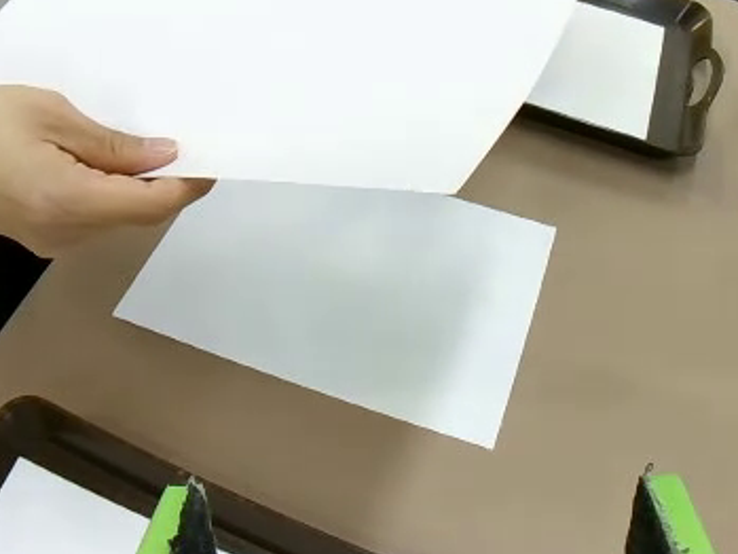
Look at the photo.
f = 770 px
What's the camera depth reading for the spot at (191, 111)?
37.8 cm
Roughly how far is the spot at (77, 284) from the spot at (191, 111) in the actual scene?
25.5 cm
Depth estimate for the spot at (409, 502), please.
48.0 cm
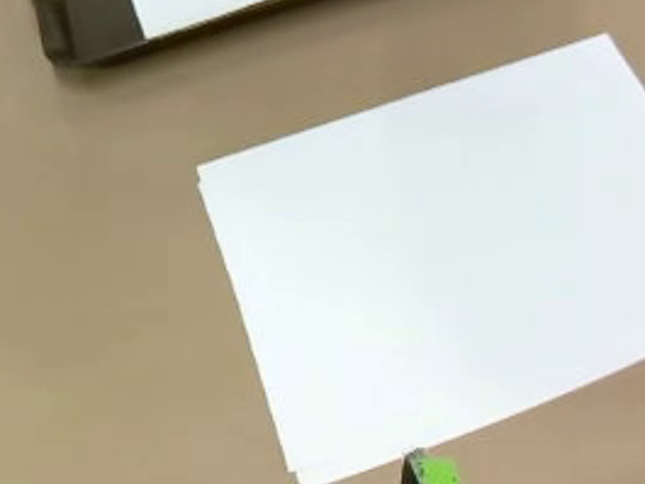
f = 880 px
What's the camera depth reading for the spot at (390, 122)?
56.1 cm
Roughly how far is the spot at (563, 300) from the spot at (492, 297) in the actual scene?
4.1 cm
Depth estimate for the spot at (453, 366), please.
47.7 cm
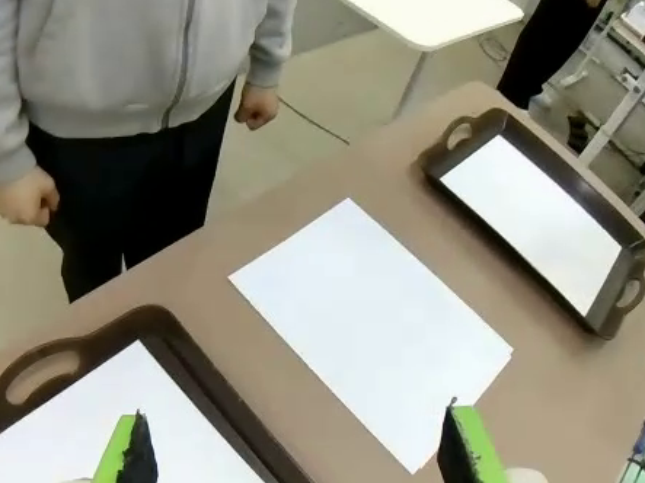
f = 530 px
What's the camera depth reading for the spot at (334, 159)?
74.3 cm
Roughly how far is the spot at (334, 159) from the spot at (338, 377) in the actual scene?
32.5 cm
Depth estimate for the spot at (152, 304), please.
50.9 cm
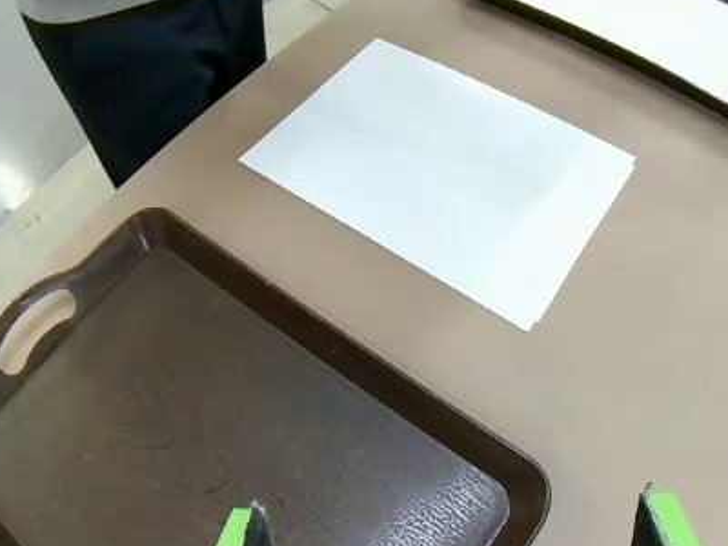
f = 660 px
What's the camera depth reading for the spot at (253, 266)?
52.0 cm
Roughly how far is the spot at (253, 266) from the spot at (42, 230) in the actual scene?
142.3 cm
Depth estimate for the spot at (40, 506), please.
41.5 cm
